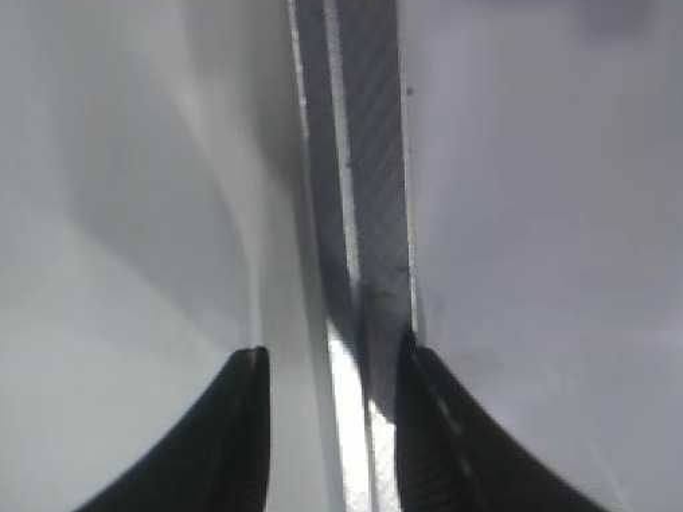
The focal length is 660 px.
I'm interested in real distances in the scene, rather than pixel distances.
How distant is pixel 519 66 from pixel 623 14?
0.064ft

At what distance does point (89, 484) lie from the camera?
14.5cm

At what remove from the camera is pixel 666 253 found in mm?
138

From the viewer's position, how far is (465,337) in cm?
14.1

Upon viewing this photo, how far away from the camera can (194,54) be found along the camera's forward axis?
10.9cm

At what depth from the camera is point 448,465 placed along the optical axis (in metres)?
0.084

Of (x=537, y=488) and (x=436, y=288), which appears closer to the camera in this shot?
(x=537, y=488)

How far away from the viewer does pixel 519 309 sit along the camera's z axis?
5.50 inches

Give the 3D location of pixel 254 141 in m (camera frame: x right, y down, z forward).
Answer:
(-0.016, -0.020, 0.117)

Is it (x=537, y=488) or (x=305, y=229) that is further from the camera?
(x=305, y=229)

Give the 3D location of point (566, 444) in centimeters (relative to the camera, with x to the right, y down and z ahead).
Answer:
(5.1, 4.3, 15.7)

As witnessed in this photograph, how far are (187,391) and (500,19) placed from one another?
94 mm

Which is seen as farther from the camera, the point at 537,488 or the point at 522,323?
the point at 522,323

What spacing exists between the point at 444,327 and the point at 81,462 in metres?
0.082

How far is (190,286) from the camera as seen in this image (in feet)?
0.419

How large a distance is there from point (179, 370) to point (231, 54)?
64mm

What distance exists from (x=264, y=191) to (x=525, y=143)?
4.9cm

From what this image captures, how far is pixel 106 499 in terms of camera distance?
74mm

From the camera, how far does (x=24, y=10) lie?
103mm

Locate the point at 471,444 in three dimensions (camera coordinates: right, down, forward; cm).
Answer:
(1.6, 2.4, 8.6)

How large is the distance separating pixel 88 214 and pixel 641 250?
0.109m
